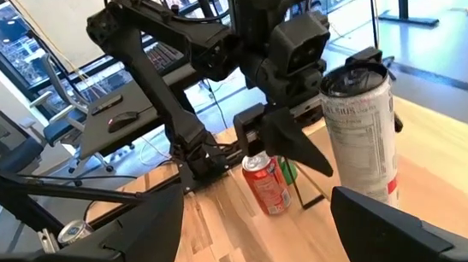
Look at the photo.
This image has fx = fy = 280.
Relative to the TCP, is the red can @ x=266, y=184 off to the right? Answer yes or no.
yes
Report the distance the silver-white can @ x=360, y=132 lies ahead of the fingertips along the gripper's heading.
130 mm or so.
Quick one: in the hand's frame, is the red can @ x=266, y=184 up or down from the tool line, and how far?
Go 175 mm down.
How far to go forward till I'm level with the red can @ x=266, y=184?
337 mm along the approach axis.
